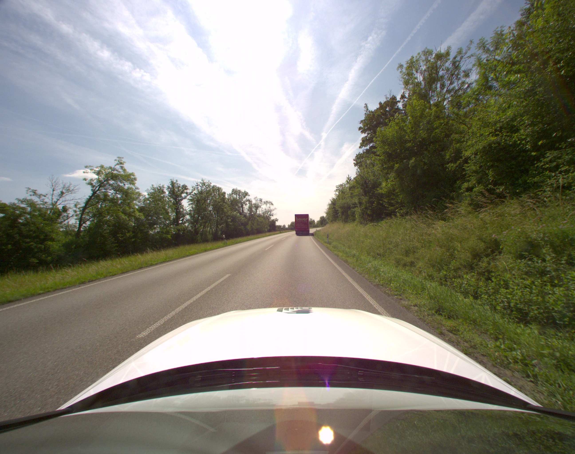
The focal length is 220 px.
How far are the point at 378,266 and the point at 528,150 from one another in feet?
18.0

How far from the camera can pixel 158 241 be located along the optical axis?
35.1 meters

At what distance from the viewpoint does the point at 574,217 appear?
4430mm

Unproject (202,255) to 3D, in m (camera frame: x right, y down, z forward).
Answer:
(-5.29, 1.75, 12.79)

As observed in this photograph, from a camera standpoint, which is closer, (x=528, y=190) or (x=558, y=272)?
(x=558, y=272)

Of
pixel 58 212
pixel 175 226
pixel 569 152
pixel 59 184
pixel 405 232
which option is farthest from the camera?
pixel 175 226

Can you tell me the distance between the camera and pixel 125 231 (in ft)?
93.6

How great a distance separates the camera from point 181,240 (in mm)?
42390

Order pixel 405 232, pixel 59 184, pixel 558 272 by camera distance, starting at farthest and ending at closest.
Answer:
pixel 59 184
pixel 405 232
pixel 558 272

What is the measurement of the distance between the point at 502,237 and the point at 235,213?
2688 inches

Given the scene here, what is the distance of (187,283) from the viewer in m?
6.09

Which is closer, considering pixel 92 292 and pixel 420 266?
pixel 92 292

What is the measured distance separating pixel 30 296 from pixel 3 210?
20.8 m

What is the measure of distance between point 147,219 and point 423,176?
34.4 meters

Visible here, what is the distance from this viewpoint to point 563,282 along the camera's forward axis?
3.43 metres

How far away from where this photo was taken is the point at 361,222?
895 inches

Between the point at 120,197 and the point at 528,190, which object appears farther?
the point at 120,197

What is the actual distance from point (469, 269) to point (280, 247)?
12735 millimetres

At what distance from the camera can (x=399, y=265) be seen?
8.01 m

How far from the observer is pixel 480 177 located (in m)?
7.95

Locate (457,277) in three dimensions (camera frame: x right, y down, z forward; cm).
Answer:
(421, 129, 546)

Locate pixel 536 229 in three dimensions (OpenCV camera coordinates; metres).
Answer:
(4.83, 0.06, 4.24)

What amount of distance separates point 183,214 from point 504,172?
49.9 m
